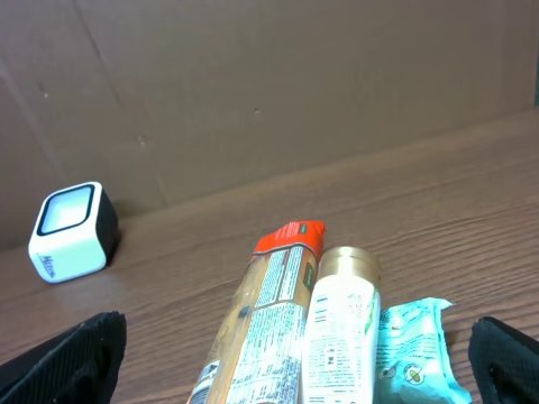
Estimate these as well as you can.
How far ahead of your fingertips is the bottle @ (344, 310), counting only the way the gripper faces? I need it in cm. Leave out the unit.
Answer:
11.3
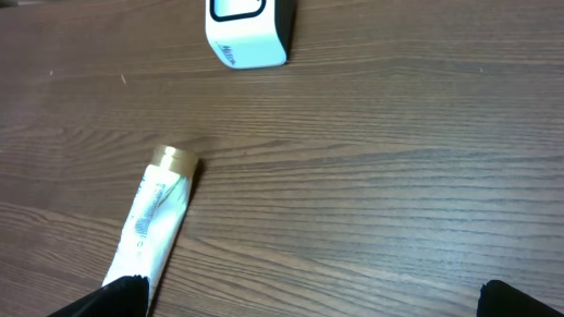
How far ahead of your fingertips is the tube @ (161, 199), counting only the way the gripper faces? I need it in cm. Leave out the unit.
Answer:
25.5
